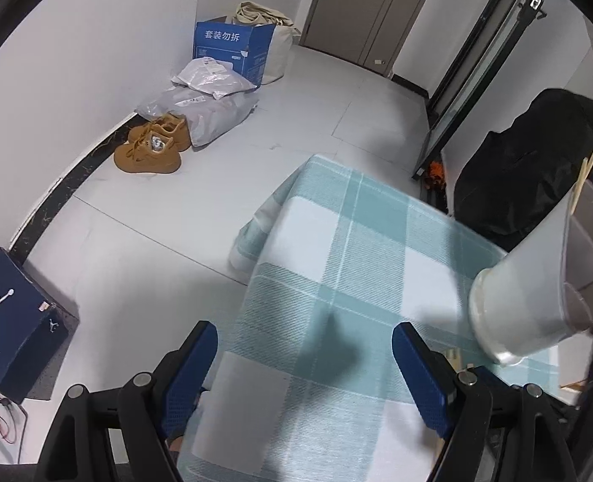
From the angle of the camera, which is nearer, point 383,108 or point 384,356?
point 384,356

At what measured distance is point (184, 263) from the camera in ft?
2.035

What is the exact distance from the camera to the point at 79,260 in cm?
53.8

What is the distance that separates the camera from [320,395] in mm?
150

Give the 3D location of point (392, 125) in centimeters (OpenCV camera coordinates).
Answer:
(53.8, -66.7, 131.5)

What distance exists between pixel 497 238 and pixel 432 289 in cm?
32.9

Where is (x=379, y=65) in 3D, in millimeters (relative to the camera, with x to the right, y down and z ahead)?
(725, -1596, 1873)

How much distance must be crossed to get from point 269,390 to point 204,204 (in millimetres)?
671

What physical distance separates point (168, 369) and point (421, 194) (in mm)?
1112

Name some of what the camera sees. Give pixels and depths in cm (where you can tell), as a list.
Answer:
- blue carton [232,48]: 85.8 cm
- small table [346,233]: 23.0 cm
- holder [527,301]
- dark shoe box [9,313]
- black bag [527,162]

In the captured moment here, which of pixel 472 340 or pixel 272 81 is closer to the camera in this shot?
pixel 472 340

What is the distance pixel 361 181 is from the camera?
27.6cm

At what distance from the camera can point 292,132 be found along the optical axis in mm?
1026

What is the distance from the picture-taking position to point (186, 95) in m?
0.833

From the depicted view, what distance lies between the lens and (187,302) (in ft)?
1.872

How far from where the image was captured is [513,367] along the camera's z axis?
0.192 meters

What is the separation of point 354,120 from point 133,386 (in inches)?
54.56

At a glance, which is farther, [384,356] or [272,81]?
[272,81]
